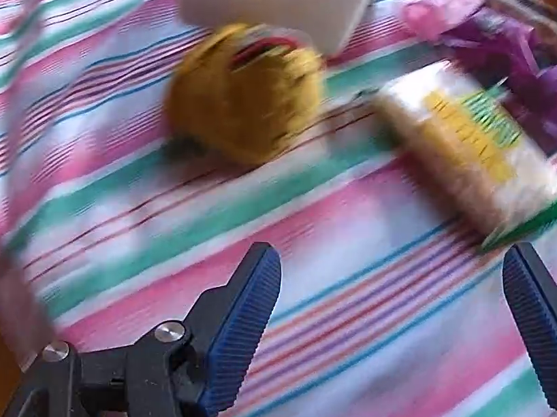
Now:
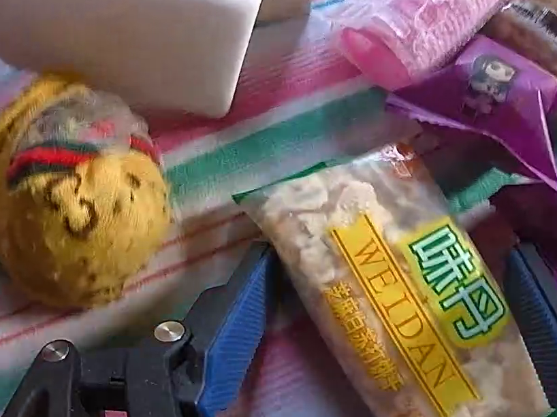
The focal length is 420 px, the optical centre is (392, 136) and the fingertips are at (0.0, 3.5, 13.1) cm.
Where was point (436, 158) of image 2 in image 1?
[469, 67]
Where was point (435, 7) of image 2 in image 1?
out of view
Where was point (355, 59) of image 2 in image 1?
[411, 25]
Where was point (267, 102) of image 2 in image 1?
[361, 50]
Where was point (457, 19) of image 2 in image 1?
out of view
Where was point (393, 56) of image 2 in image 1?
[438, 16]
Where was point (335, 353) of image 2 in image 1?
[430, 162]
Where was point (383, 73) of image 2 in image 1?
[430, 28]
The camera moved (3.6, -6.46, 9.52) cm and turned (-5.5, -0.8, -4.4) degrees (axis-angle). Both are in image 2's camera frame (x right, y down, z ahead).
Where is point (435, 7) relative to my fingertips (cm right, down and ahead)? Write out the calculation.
In image 1: out of view, so can't triangulate
Estimated depth ≈ 14.0 cm
Right of the camera ≈ 1.5 cm
Down from the camera ≈ -4.5 cm
From the fingertips = (right, down, depth) − fingertips = (1.5, -4.5, 14.0) − (0.0, 3.5, 13.1) = (1.5, -8.0, 0.9) cm
Between the fingers? no
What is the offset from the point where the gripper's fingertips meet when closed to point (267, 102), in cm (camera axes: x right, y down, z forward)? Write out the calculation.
In image 1: (361, 50)
Lens distortion: small
With the camera's turn undone = (361, 50) rotated by (5.5, 0.8, 4.4) degrees = (375, 5)
Parallax in x = 375 − 267 = 108 px
Pixels from centre = 375 − 392 = -17 px
Depth = (focal length × move right − pixels from centre × move ahead) / parallax = (420 × 3.6 − (-17) × 9.52) / 108 = (1512 − (-161.84)) / 108 = 1673.84 / 108 = 15.5 cm
Right of the camera = (x − centre x) × depth / focal length = (267 − 392) × 15.5 / 420 = -4.6 cm
Down from the camera = (y − centre y) × depth / focal length = (102 − 136) × 15.5 / 420 = -1.3 cm
From the fingertips = (right, down, depth) − fingertips = (-4.6, -1.3, 15.5) − (0.0, 3.5, 13.1) = (-4.6, -4.8, 2.4) cm
Between the fingers? no
